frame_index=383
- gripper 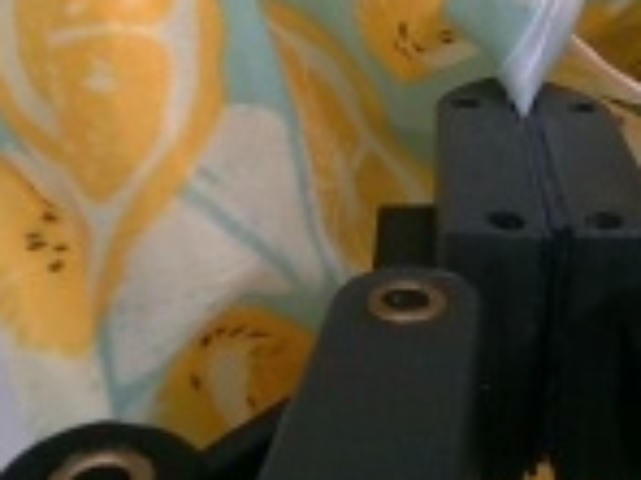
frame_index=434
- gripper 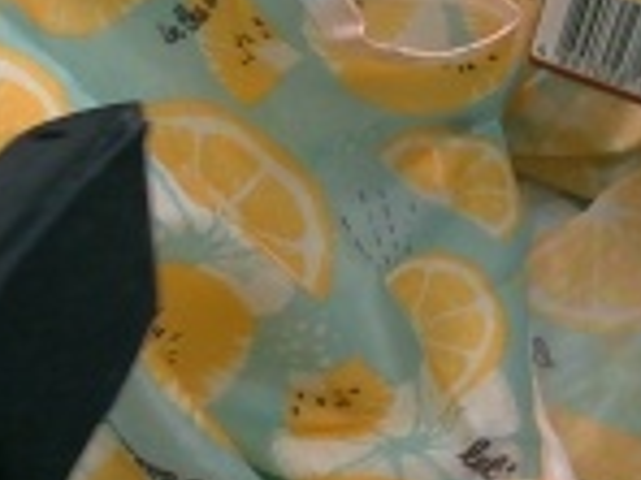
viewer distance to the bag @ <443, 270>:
16.8 cm
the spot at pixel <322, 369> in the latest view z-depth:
16.0 cm
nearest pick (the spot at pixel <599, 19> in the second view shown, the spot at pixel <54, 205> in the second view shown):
the spot at pixel <54, 205> in the second view shown
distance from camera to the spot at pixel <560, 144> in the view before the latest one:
9.4 cm
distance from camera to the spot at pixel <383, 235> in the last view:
16.7 cm
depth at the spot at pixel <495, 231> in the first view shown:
8.1 cm
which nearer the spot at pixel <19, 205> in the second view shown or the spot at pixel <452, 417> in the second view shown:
the spot at pixel <19, 205> in the second view shown
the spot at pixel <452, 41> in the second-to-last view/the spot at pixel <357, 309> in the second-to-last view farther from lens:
the spot at pixel <452, 41> in the second-to-last view
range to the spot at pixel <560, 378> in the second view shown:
17.3 cm
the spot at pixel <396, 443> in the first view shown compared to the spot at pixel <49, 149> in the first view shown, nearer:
the spot at pixel <396, 443> in the first view shown
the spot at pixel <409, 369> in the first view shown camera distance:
6.8 cm
